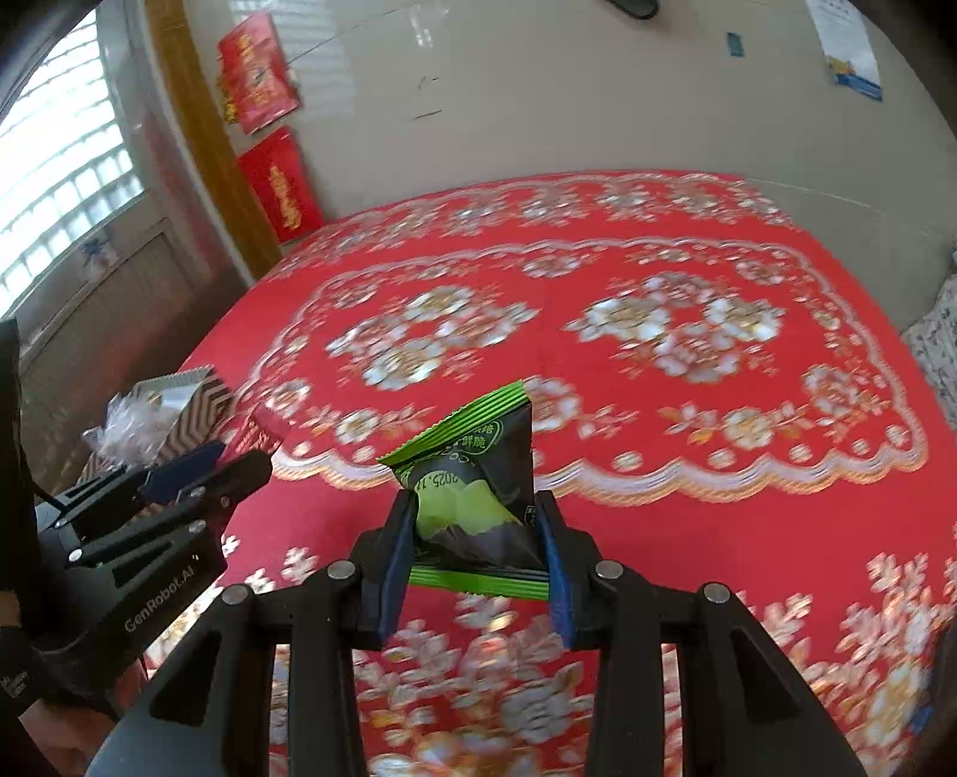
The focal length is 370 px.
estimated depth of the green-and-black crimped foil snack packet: 10 centimetres
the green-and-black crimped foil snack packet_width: 4 centimetres
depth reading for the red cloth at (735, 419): 16 centimetres
